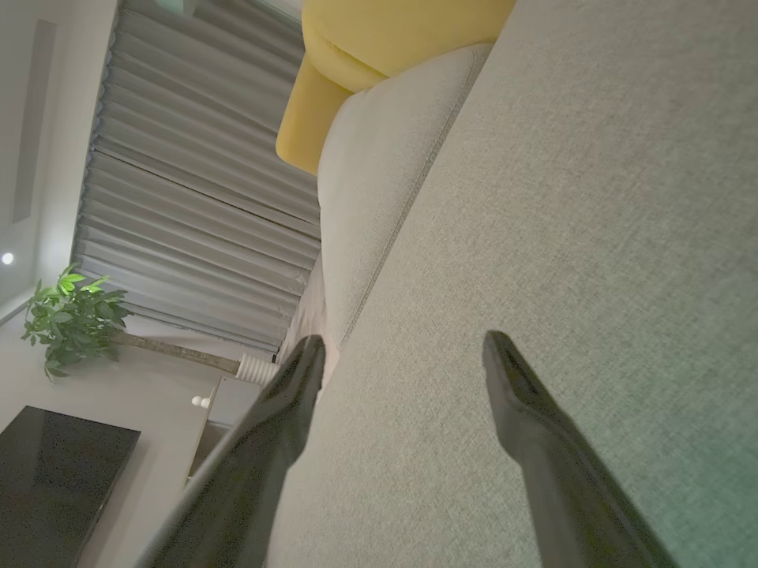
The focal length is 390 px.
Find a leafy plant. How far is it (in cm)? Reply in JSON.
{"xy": [76, 314], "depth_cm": 288.5}
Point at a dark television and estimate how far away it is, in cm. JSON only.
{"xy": [16, 515], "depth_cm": 195.8}
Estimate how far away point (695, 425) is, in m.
0.115
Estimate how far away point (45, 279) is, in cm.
346.3
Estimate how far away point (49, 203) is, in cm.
320.6
